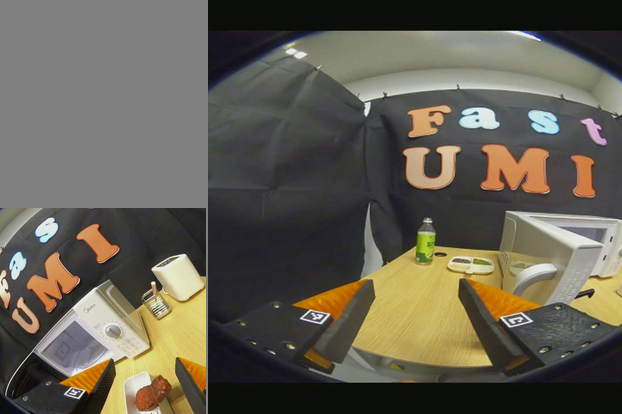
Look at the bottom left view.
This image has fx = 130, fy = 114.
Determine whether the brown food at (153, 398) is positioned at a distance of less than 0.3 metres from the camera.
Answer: yep
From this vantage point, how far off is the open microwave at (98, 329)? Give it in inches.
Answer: That's 12.5 inches.
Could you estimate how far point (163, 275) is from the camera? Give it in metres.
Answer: The depth is 0.352 metres.
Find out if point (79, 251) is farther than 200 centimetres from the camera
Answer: nope
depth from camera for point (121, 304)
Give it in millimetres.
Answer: Maybe 394 millimetres.
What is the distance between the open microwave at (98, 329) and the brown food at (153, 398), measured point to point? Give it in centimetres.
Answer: Around 22.2 centimetres, point to point.
